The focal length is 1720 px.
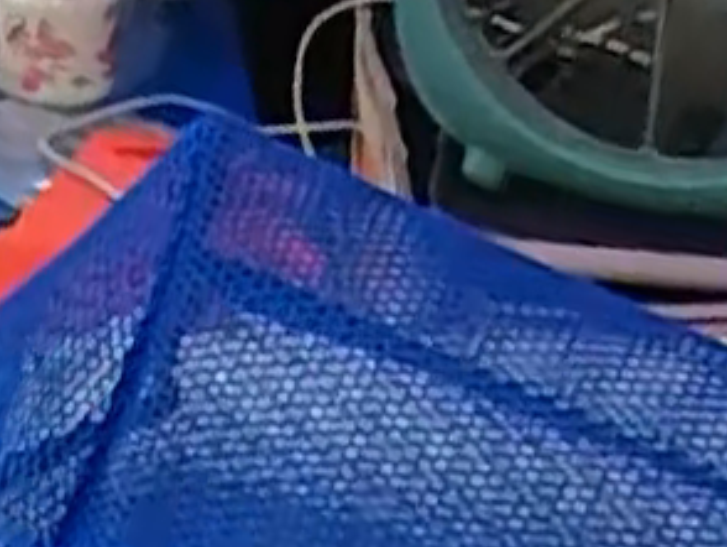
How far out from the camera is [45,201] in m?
1.18

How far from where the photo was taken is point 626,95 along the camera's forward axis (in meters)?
0.79

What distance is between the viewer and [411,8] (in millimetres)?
700

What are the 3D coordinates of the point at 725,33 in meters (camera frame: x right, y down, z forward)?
(0.138, -0.092, 0.665)

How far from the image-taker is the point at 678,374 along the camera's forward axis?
0.47 meters

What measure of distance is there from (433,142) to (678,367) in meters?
0.29

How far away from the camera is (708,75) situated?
699mm

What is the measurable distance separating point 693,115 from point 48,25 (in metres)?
0.70

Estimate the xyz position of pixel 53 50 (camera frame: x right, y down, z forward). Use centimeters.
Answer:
(-24.0, -17.2, 131.1)

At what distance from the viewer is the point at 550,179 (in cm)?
69.4

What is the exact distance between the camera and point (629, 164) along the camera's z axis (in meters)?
0.68

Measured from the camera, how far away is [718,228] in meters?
0.67

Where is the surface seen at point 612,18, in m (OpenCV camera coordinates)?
(0.105, -0.108, 0.733)

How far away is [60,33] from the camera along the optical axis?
1308mm
